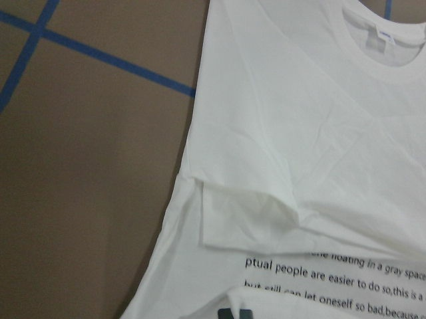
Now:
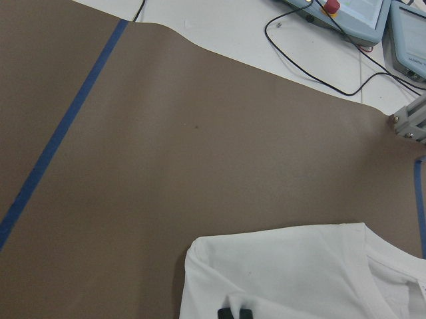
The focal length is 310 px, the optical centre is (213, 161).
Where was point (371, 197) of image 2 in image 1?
out of view
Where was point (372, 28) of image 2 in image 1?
out of view
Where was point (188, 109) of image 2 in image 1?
out of view
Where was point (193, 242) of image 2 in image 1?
out of view
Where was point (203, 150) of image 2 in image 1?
out of view
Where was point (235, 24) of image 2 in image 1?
out of view
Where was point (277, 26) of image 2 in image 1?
out of view
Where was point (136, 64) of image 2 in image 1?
out of view
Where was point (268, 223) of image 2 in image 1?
out of view
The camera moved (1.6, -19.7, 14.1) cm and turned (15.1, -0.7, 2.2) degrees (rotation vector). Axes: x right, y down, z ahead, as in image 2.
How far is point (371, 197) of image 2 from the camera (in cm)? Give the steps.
Match in image 1: out of view, so can't triangulate
Depth by eye ≈ 35.1 cm
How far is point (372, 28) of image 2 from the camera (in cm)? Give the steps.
Match in image 1: out of view, so can't triangulate
Depth by eye ≈ 64.5 cm
